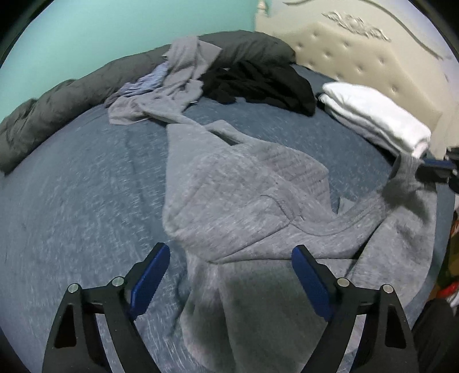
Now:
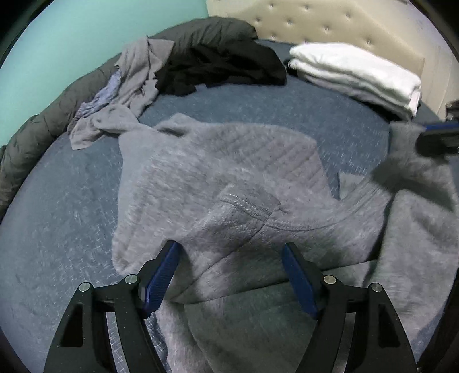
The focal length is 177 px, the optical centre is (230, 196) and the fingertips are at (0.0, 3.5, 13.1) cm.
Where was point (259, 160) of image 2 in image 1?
[287, 174]
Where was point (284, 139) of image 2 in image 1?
[306, 163]
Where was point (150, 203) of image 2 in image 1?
[207, 184]
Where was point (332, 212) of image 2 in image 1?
[336, 223]
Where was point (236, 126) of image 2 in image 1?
[277, 146]
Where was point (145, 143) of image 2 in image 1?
[197, 138]
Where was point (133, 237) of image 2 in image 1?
[186, 206]
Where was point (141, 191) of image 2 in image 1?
[201, 174]
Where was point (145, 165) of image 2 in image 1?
[208, 156]
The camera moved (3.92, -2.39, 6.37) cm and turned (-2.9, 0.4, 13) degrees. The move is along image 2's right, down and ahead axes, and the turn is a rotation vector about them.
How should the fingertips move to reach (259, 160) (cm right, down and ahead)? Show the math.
In image 1: (287, 174)
Lens distortion: too large to triangulate
Depth by eye ≈ 16.4 cm
Right of the camera = (x - centre x) × depth / focal length = (259 - 230) × 16.4 / 177 = 2.7 cm
Down from the camera = (y - centre y) × depth / focal length = (160 - 196) × 16.4 / 177 = -3.3 cm
From the fingertips = (right, down, depth) - fingertips = (2.7, -3.3, 16.4) - (0.0, 3.5, 13.1) = (2.7, -6.8, 3.3) cm
Between the fingers? no
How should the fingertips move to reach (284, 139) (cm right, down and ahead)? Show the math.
In image 1: (306, 163)
Lens distortion: too large to triangulate
Depth by eye ≈ 17.5 cm
Right of the camera ≈ 5.7 cm
Down from the camera ≈ -6.1 cm
From the fingertips = (right, down, depth) - fingertips = (5.7, -6.1, 17.5) - (0.0, 3.5, 13.1) = (5.7, -9.6, 4.4) cm
Between the fingers? no
